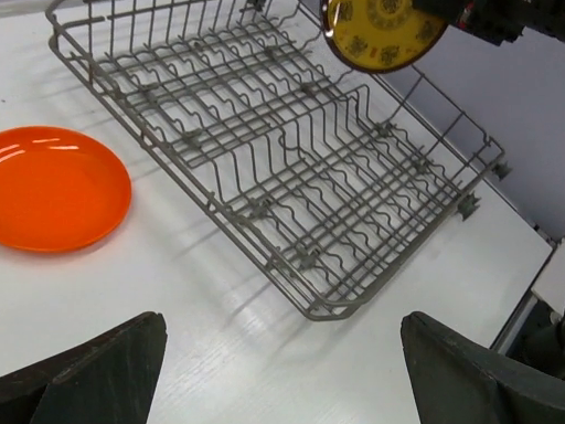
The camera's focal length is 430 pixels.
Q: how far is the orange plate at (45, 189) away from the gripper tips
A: 0.384 m from the fingertips.
